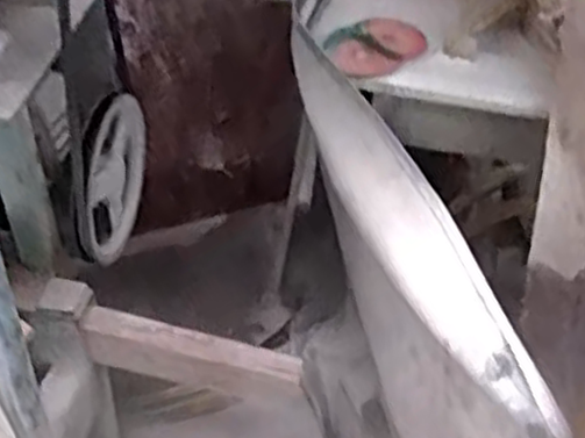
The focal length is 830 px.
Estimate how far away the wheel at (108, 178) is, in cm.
103.9
